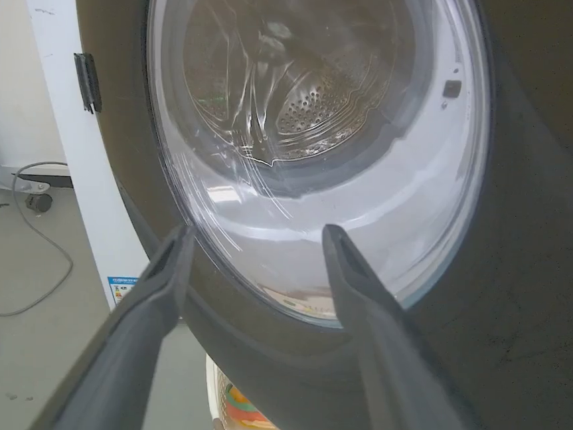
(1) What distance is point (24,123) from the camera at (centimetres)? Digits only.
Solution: 87.2
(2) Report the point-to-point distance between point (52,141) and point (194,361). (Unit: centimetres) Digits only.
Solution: 79.8
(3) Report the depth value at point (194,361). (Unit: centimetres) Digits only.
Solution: 57.6
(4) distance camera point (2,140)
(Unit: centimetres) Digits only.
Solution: 88.9
